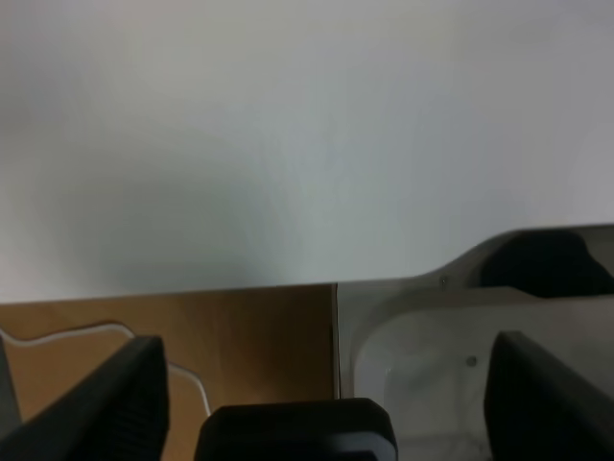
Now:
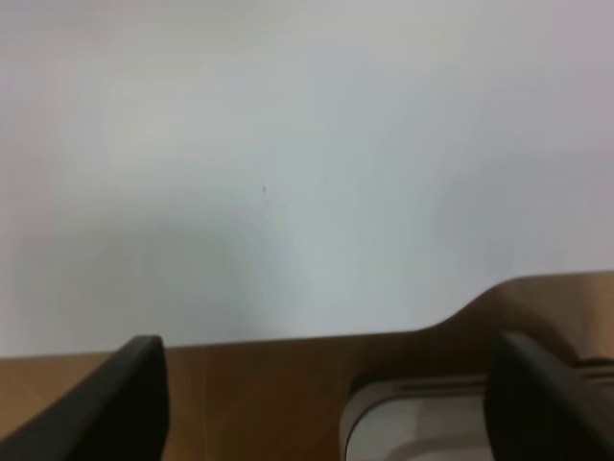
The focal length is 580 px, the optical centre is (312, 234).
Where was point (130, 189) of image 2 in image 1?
[118, 159]
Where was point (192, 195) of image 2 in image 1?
[184, 168]
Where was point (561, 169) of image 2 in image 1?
[577, 138]
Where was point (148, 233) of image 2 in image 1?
[141, 204]
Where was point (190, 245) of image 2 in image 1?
[186, 218]
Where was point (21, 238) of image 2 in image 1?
[10, 207]
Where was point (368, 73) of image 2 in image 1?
[377, 27]
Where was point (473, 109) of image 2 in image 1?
[492, 72]
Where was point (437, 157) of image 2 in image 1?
[447, 126]
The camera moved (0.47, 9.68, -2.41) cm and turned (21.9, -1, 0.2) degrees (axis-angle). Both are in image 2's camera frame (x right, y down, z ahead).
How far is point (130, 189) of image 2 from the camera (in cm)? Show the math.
Same point in image 1: (118, 159)
Lens distortion: small
Corrected for the turn = (118, 159) rotated by (-21.9, 1, -0.2) degrees = (125, 385)
Disparity in y = 385 − 189 = 196 px
Pixels from centre = 385 − 234 = 151 px
Depth = (focal length × move down − pixels from centre × move ahead) ÷ disparity = (580 × 9.68 − 151 × (-2.41)) ÷ 196 = (5614.4 − (-363.91)) ÷ 196 = 5978.31 ÷ 196 = 30.5 cm
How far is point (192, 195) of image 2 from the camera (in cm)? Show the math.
Same point in image 1: (184, 168)
Lens distortion: small
Corrected for the turn = (184, 168) rotated by (-21.9, 1, -0.2) degrees = (191, 394)
Disparity in y = 394 − 195 = 199 px
Pixels from centre = 394 − 234 = 160 px
Depth = (focal length × move down − pixels from centre × move ahead) ÷ disparity = (580 × 9.68 − 160 × (-2.41)) ÷ 199 = (5614.4 − (-385.6)) ÷ 199 = 6000 ÷ 199 = 30.2 cm
